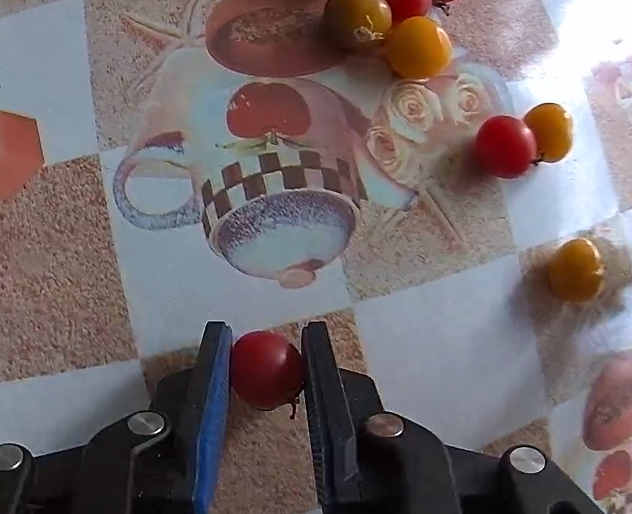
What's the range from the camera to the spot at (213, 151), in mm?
136 millimetres
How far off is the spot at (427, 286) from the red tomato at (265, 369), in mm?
63 millimetres
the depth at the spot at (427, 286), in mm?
147 millimetres
